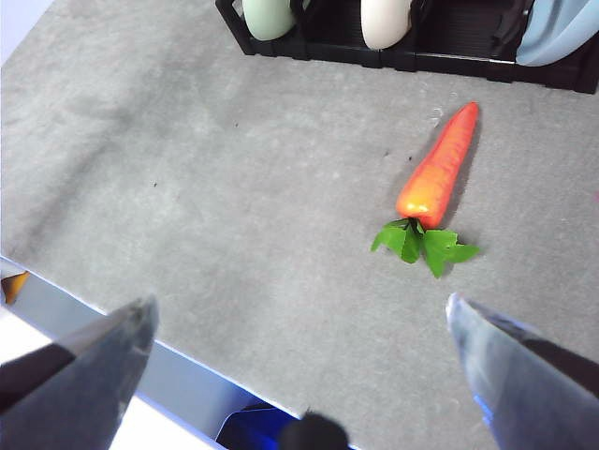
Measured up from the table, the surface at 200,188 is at 0.0 centimeters.
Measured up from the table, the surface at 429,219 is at 2.6 centimeters.
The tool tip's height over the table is 23.2 centimeters.
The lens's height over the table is 35.7 centimeters.
